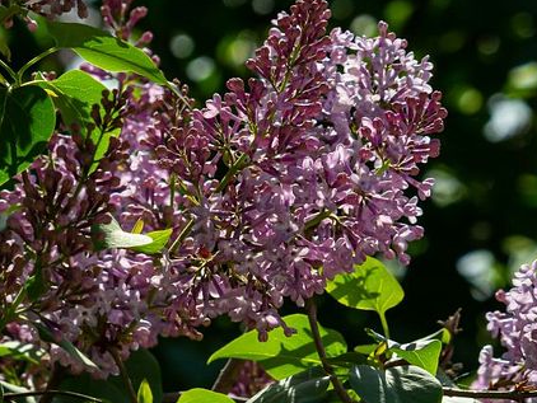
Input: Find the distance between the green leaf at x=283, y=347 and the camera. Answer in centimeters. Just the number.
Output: 96.0
